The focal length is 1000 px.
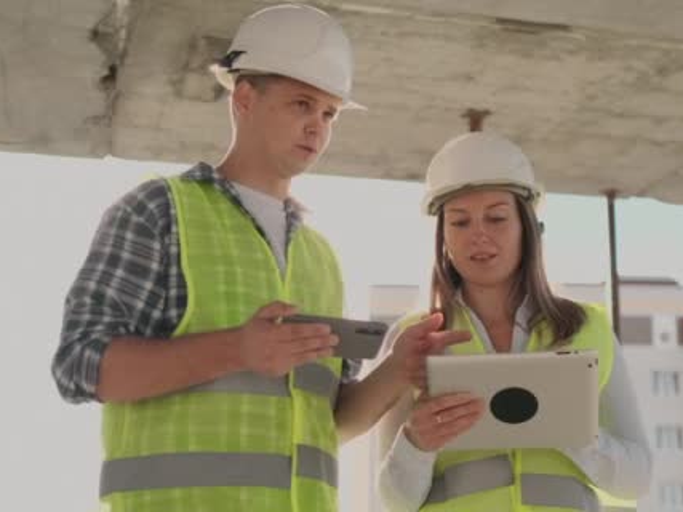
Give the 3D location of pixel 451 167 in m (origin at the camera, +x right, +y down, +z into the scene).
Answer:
(0.30, -0.24, 2.77)

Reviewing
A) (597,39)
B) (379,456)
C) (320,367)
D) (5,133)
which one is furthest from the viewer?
(5,133)

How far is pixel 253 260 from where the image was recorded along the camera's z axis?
84.7 inches

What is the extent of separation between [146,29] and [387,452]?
9.42 ft

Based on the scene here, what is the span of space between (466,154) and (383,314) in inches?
1242

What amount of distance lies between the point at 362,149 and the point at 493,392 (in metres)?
4.43

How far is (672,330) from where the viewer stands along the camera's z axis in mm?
36366

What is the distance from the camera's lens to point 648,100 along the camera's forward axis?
18.7 feet

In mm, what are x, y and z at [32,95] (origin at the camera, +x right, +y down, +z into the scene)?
(-1658, -863, 5396)

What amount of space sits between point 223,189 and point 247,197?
9 centimetres

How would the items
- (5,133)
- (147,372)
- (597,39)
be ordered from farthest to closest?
(5,133) > (597,39) > (147,372)

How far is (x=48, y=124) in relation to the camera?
5814mm

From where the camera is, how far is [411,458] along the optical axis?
2.37 meters

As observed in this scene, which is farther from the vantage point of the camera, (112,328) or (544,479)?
(544,479)

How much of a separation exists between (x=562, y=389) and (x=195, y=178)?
939 millimetres

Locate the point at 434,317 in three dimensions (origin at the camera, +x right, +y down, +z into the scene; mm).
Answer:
(216, 144, 2344)

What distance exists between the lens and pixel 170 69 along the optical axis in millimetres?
5192

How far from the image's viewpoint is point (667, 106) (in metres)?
5.80

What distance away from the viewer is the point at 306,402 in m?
2.14

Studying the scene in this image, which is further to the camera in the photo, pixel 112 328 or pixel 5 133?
pixel 5 133

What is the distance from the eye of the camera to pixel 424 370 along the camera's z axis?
230 cm

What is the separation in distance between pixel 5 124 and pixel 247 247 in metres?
4.14
